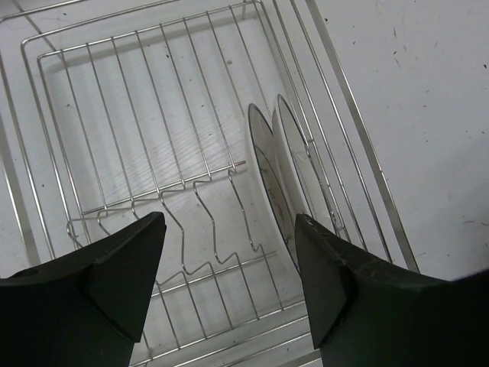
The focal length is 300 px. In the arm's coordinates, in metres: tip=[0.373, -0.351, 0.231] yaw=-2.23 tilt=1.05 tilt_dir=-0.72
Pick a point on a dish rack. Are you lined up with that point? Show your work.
Dish rack: at (123, 121)
Where the gripper would land if lowered vertically: (216, 229)
Gap right in the picture ≈ -0.117 m
Gap up in the picture ≈ 0.130 m
Picture right, in the arm's axes = (cos(yaw), sin(yaw)) = (cos(-2.23), sin(-2.23)) = (-0.612, -0.790)
Picture up, in the arm's axes = (-sin(yaw), cos(yaw)) = (0.790, -0.612)
Move = gap right · picture right + gap up · picture up = -0.117 · (-0.612, -0.790) + 0.130 · (0.790, -0.612) = (0.174, 0.013) m
Target = tip + move = (0.373, -0.351) + (0.174, 0.013) = (0.547, -0.338) m
Distance to move = √(0.174² + 0.013²) = 0.174 m
Lined up (within 0.02 m)? 0.174 ≥ 0.02, so no
